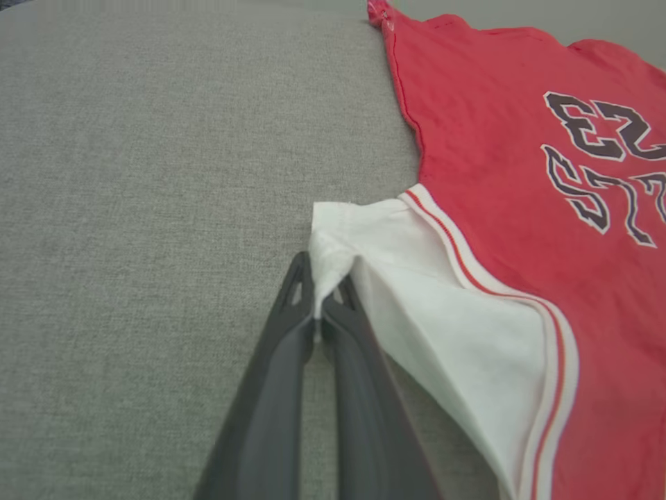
What's the depth to point <642, 247>? Use a full sentence. Answer: From the viewpoint of this photo, point <642, 247> is 196 mm away.
How far from the camera would you say point <161, 76> is? Use a full sentence. Answer: The distance from the camera to point <161, 76> is 221 mm.
Estimate the camera's range to point <108, 430>. Use a full sentence. Answer: The photo places point <108, 430> at a depth of 115 mm.
